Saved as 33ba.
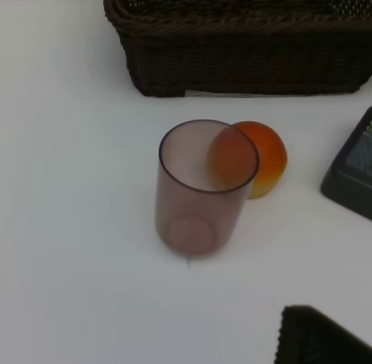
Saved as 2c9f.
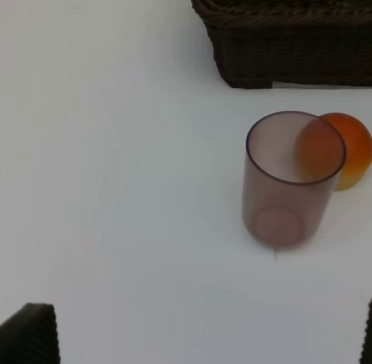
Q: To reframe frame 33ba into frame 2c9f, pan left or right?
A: left
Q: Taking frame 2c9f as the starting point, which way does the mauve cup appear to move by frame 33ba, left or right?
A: left
